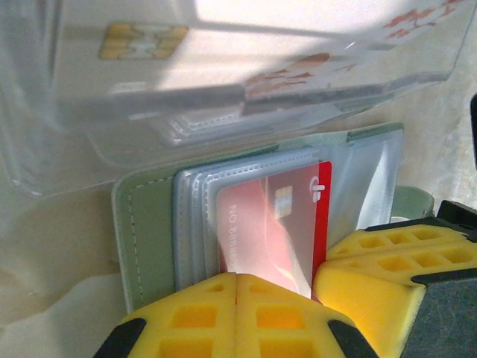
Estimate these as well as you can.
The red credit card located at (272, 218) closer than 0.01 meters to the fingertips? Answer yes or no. no
